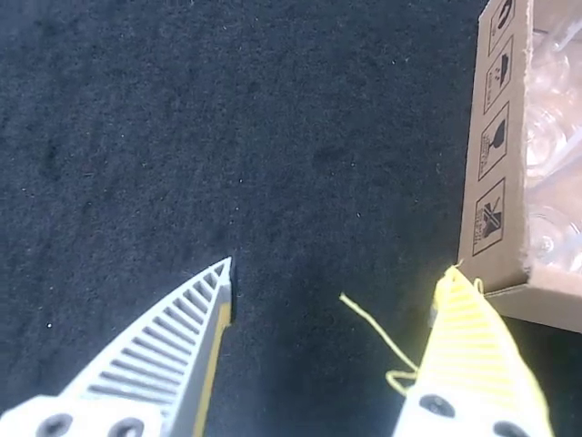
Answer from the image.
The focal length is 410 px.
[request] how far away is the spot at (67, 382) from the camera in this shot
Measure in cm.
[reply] 14.9 cm.
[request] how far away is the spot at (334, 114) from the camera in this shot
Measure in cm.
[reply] 19.1 cm.
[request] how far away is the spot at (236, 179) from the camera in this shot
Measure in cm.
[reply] 17.8 cm.
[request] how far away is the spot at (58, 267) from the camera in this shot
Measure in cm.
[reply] 16.3 cm.
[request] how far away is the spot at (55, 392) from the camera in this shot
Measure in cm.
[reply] 14.7 cm.
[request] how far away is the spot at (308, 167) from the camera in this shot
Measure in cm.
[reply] 18.1 cm.
